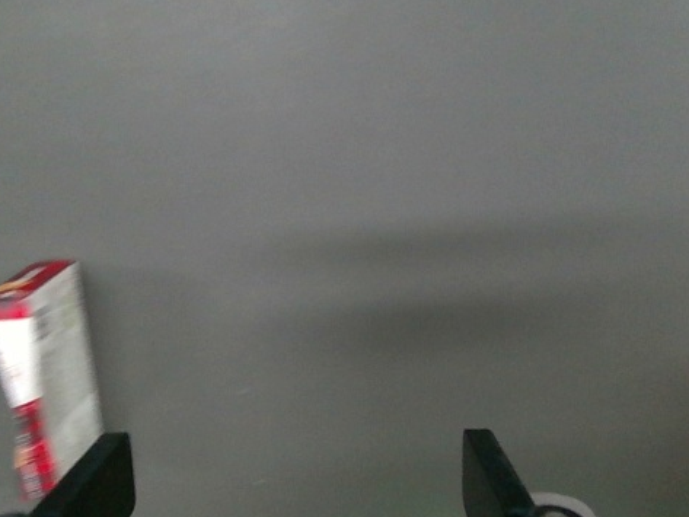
the depth at the red cookie box @ (42, 372)? A rough figure will do.
=> I'd say 19 in.
What's the camera depth reading for the surface at (670, 439)? A rough figure will do.
=> 24 in or so.
Can you see whether the surface at (241, 363) or the surface at (341, 6) is farther from the camera?
=> Farther: the surface at (241, 363)
Compare the surface at (241, 18) with the surface at (312, 443): which one is closer to the camera?
=> I'd say the surface at (241, 18).
How far back from the lens is the surface at (516, 418)? A rough figure will do.
=> About 24 in.
distance camera the surface at (685, 32)
A rough figure will do.
=> Depth: 20 in.
